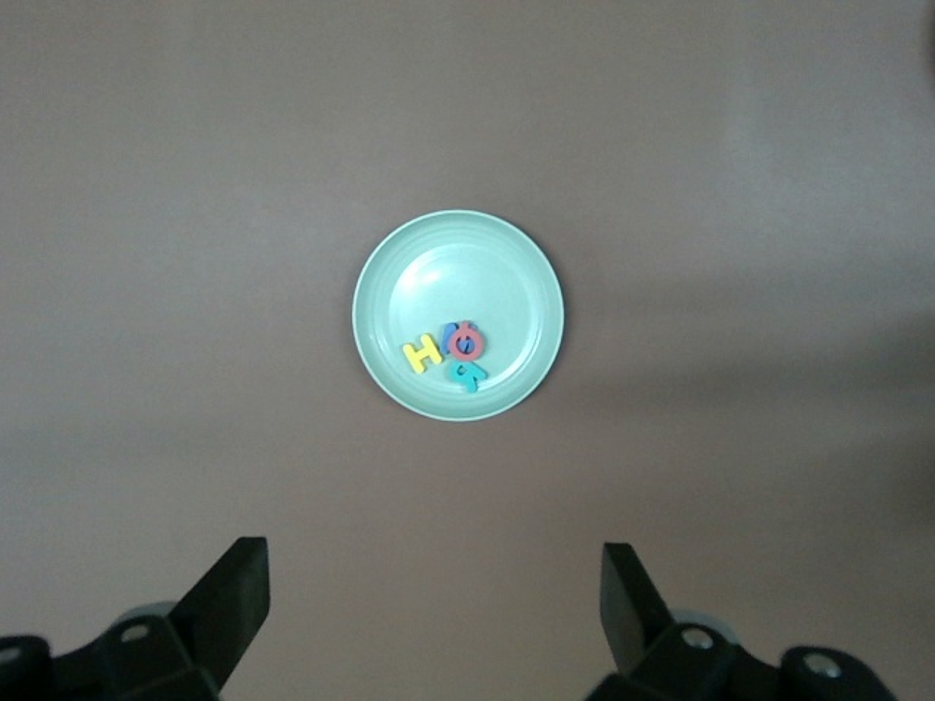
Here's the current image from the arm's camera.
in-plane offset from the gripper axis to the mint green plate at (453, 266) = Left by 0.3 in, up by 4.5 in.
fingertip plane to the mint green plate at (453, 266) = 15.6 in.
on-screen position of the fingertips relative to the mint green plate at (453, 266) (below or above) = Below.
